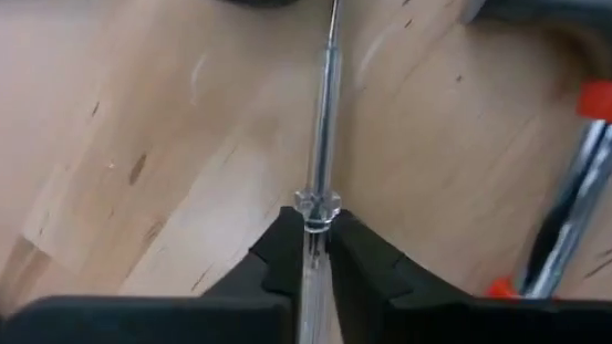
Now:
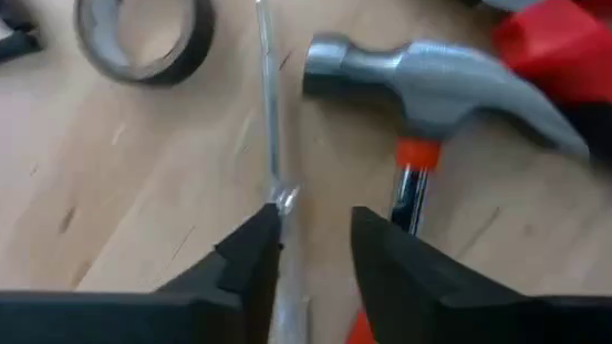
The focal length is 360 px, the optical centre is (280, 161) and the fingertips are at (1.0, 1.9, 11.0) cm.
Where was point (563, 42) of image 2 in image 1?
out of view
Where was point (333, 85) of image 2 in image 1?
[526, 7]
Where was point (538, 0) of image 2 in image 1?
out of view
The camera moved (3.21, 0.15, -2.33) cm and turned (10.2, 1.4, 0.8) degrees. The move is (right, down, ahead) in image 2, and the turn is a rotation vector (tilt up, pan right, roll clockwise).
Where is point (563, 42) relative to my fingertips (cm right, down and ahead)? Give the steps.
In image 1: out of view, so can't triangulate
Depth by eye: about 9.0 cm
Right of the camera = (x - centre x) * depth / focal length = (563 - 280) * 9.0 / 360 = 7.1 cm
Down from the camera = (y - centre y) * depth / focal length = (42 - 161) * 9.0 / 360 = -3.0 cm
Offset = (right, down, depth) - fingertips = (7.1, -3.0, 9.0) - (1.0, 1.9, 11.0) = (6.1, -4.9, -2.0) cm
Between the fingers? no
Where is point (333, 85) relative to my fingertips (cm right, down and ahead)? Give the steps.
In image 1: (526, 7)
Lens distortion: small
Corrected for the turn = (526, 7) rotated by (-10.2, -1.4, -0.8) degrees = (498, 77)
Disparity in x = 498 - 333 = 165 px
Pixels from centre = 498 - 280 = 218 px
Depth = (focal length * move right - pixels from centre * move ahead) / disparity = (360 * 3.21 - 218 * (-2.33)) / 165 = (1155.6 - (-507.94)) / 165 = 1663.54 / 165 = 10.1 cm
Right of the camera = (x - centre x) * depth / focal length = (333 - 280) * 10.1 / 360 = 1.5 cm
Down from the camera = (y - centre y) * depth / focal length = (85 - 161) * 10.1 / 360 = -2.1 cm
Offset = (right, down, depth) - fingertips = (1.5, -2.1, 10.1) - (1.0, 1.9, 11.0) = (0.5, -4.0, -0.9) cm
Between the fingers? no
